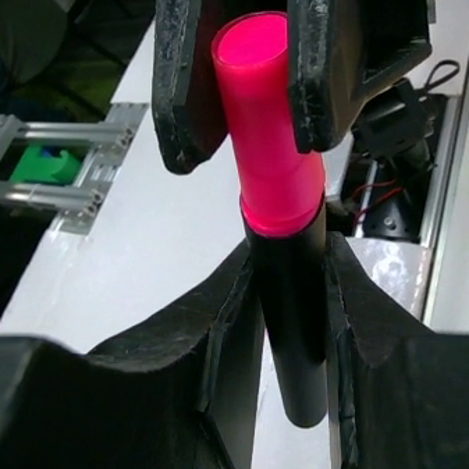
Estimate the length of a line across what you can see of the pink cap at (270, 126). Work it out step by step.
Real size ≈ 4.2 cm
Edge pixels: (249, 16), (291, 233)
Size in the image = √((291 - 249)² + (233 - 16)²) = 221 px
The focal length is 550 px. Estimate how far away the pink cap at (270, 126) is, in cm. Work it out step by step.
Distance = focal length · real size / size in the image = 550 · 4.2 / 221 = 10.5 cm
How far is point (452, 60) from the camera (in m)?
0.706
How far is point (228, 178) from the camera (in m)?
0.751
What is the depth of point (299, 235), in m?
0.111
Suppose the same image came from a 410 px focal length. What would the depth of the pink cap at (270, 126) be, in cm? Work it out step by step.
Distance = focal length · real size / size in the image = 410 · 4.2 / 221 = 7.8 cm
